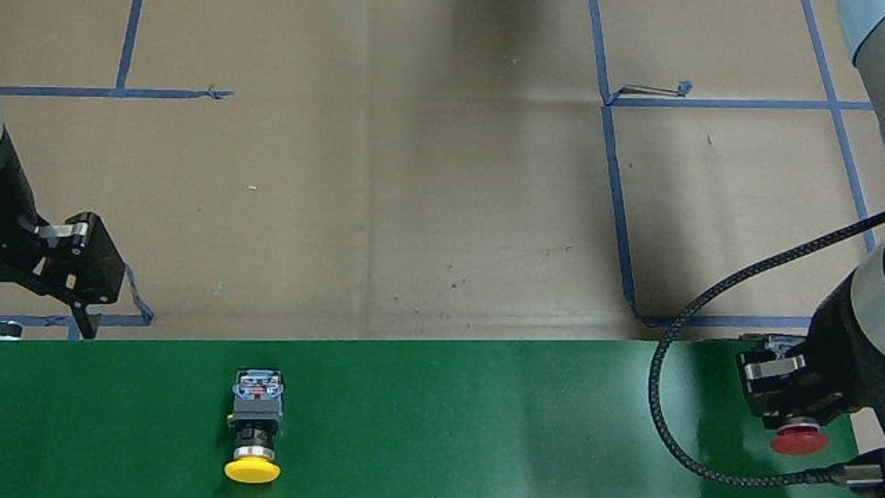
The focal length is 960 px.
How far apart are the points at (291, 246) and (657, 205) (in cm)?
35.3
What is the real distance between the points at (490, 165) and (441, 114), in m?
0.074
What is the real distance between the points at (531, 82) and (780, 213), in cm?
27.7
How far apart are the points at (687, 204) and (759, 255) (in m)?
0.082
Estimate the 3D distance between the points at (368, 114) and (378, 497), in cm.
38.9
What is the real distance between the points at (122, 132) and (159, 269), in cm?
15.4
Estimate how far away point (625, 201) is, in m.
0.933
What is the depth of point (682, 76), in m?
1.003
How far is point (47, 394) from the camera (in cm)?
74.1
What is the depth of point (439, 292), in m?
0.874
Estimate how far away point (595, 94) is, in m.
0.986
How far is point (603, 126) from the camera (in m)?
0.974
